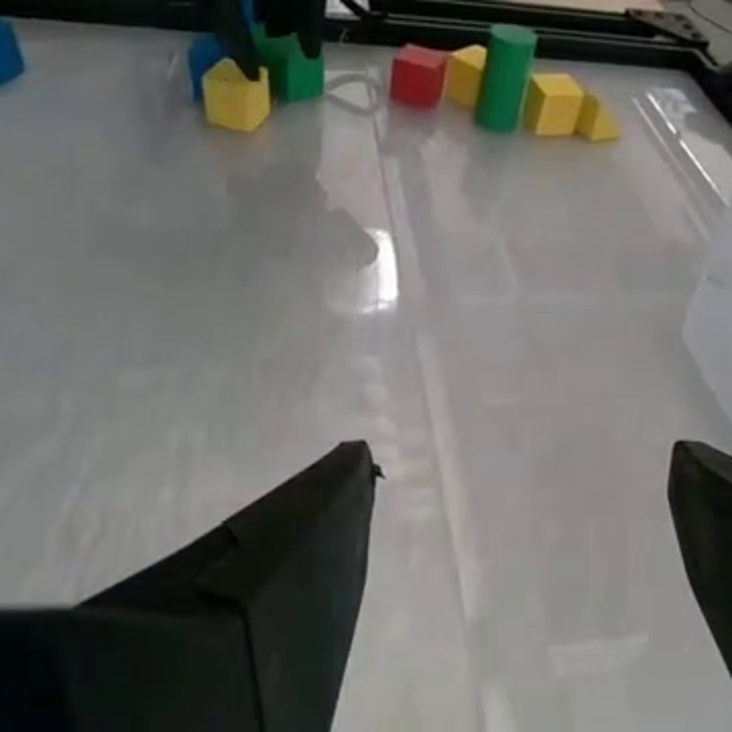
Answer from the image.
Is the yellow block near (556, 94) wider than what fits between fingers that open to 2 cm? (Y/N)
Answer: Y
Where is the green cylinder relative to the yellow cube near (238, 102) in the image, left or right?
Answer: Right
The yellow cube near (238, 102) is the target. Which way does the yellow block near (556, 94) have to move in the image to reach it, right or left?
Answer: Left
